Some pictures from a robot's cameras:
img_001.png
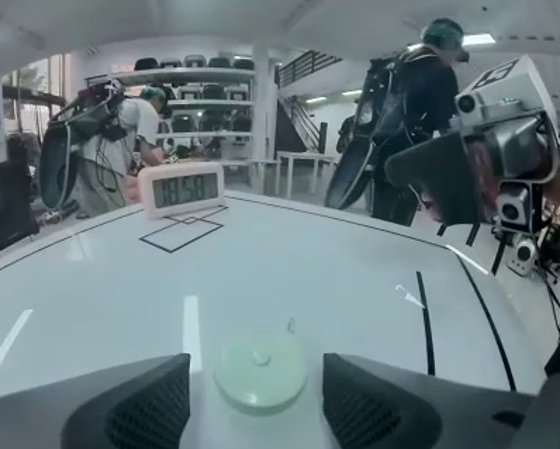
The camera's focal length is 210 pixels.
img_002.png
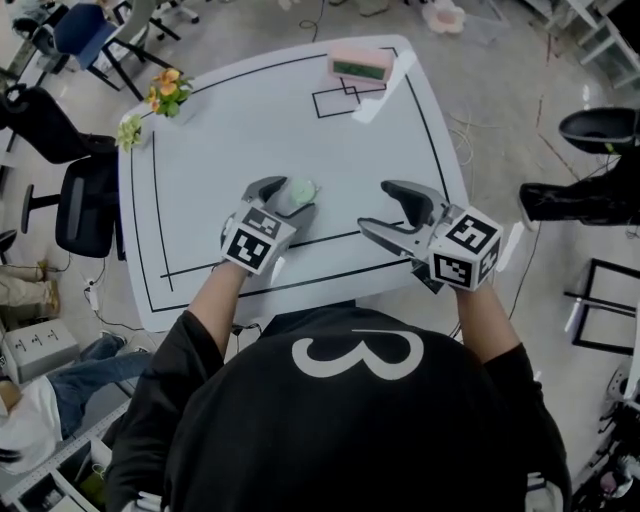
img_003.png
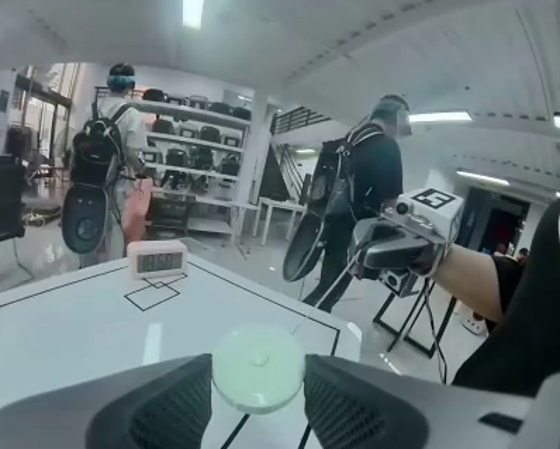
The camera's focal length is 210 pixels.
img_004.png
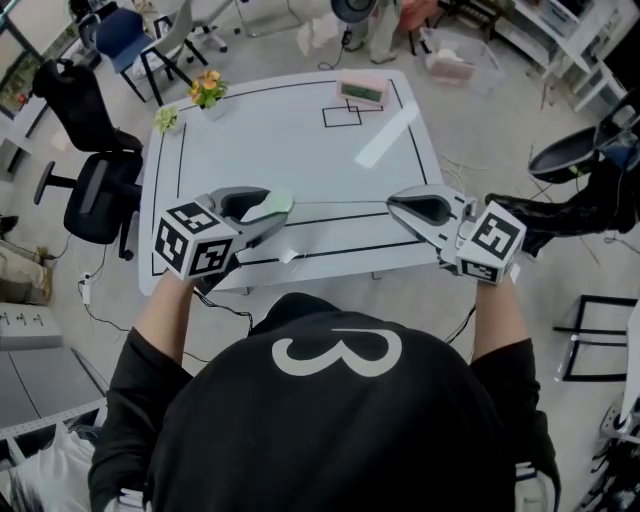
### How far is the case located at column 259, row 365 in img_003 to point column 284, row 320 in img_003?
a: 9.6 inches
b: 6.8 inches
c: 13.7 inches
c

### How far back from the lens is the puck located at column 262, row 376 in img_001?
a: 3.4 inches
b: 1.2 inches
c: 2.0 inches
a

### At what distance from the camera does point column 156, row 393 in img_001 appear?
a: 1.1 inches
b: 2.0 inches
b

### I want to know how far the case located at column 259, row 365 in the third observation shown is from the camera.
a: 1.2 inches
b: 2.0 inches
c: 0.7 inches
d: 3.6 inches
d

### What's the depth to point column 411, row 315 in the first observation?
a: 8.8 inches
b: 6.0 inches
b

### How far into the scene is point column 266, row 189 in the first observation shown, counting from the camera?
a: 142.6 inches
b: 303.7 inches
a

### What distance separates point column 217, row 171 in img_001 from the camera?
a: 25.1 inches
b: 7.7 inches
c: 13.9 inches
c

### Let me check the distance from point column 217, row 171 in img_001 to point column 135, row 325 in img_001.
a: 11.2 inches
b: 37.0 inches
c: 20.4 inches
a

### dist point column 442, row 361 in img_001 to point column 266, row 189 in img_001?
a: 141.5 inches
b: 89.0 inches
a

